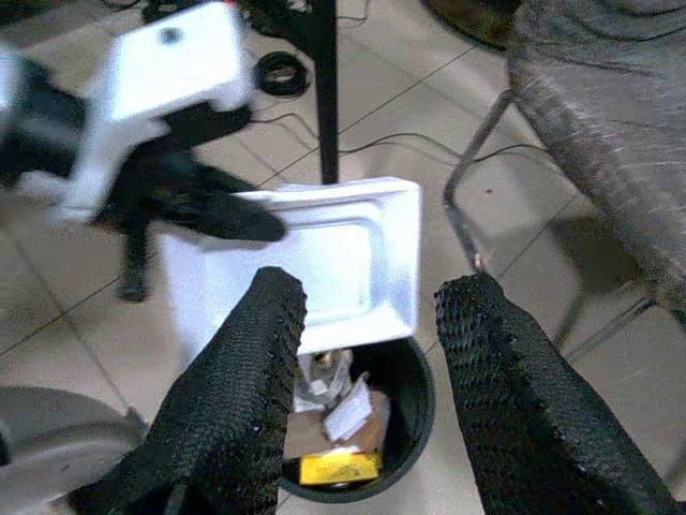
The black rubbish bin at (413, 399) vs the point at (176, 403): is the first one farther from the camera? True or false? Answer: true
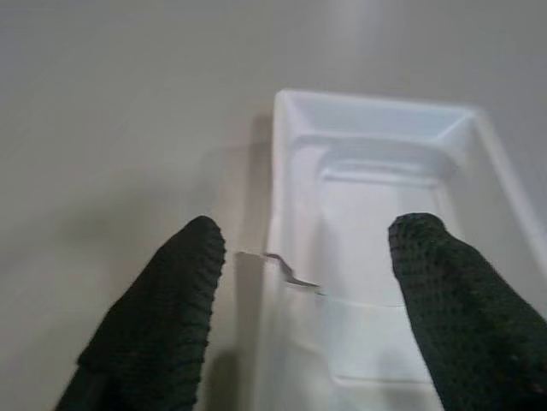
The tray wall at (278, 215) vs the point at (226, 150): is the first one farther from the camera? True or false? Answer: false
